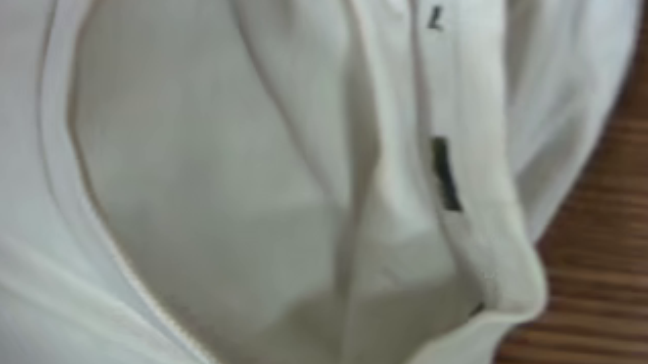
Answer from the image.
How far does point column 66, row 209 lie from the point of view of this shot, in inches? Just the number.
6.0
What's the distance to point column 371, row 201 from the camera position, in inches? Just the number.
5.5
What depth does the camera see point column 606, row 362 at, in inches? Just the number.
6.0
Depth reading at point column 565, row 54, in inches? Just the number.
5.1
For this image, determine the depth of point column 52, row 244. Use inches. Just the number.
6.1
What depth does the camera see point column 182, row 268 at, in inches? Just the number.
5.9
